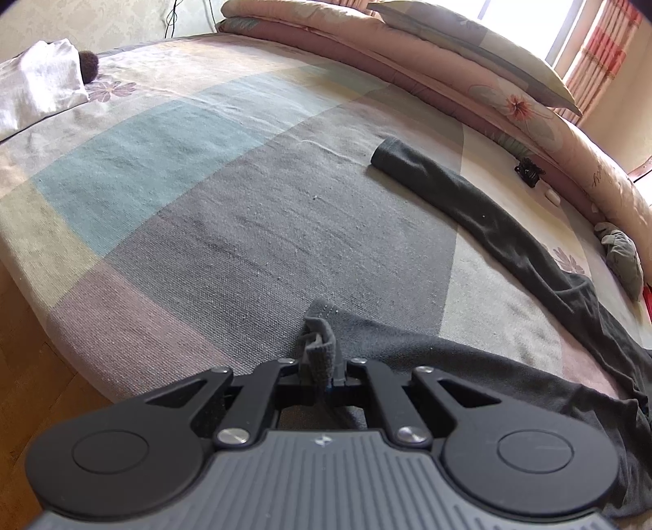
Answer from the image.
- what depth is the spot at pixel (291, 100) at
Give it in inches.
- Approximately 16.8 inches
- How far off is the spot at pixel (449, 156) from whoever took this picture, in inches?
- Approximately 18.8 inches
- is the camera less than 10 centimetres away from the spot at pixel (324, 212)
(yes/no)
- No
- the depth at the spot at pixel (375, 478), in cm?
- Approximately 4.8 centimetres
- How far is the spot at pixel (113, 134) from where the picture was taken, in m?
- Approximately 0.263 metres
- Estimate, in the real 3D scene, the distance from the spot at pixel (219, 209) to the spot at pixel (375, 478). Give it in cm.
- Approximately 22.9 centimetres
